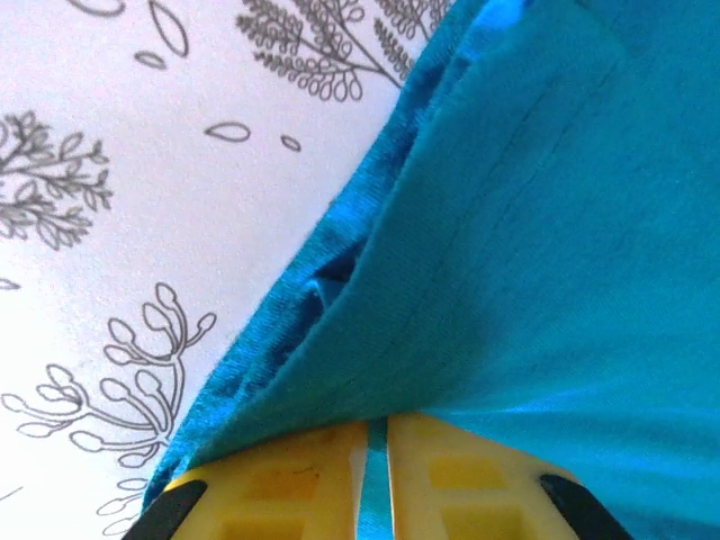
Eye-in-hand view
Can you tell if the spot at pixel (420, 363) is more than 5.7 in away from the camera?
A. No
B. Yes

A.

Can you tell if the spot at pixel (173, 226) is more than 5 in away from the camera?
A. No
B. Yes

A.

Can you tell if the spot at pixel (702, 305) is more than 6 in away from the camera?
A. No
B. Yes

A.

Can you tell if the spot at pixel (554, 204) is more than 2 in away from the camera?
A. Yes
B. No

A.

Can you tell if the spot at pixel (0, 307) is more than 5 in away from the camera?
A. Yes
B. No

B.

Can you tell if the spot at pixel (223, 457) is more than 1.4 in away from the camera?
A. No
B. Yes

B.

